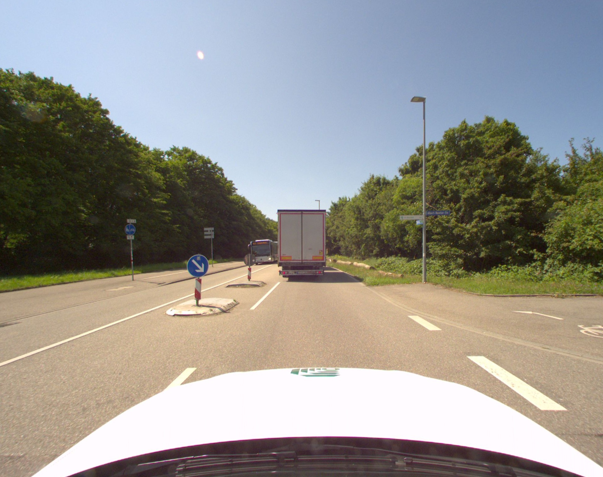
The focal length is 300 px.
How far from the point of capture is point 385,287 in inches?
498

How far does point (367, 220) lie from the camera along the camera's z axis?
128ft

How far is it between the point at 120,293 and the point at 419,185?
67.7ft

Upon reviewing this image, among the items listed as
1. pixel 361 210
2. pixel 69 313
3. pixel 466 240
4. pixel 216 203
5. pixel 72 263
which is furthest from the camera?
pixel 216 203

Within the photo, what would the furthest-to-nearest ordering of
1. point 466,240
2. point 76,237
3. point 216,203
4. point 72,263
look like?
point 216,203
point 72,263
point 76,237
point 466,240

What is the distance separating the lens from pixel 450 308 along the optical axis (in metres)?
7.70

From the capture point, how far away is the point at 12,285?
12.9 meters

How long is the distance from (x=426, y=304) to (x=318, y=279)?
8.71 metres

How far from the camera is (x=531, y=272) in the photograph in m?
12.8

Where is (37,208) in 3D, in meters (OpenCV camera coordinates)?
(-17.44, -1.90, 20.66)

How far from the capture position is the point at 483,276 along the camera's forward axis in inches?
524

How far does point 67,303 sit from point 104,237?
22.4 m

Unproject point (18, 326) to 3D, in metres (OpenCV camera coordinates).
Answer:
(-6.69, 2.06, 7.26)

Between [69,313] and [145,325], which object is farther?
[69,313]

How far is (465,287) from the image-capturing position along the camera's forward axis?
10133 millimetres

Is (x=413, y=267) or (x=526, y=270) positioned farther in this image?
(x=413, y=267)

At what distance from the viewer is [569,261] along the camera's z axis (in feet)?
38.9

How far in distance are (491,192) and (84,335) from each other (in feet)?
57.4

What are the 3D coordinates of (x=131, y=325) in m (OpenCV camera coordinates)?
(-3.75, 1.90, 6.70)

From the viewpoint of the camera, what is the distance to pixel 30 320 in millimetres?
7905

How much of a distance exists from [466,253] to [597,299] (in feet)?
28.0

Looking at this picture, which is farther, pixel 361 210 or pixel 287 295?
pixel 361 210

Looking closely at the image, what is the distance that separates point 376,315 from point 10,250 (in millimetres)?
31331
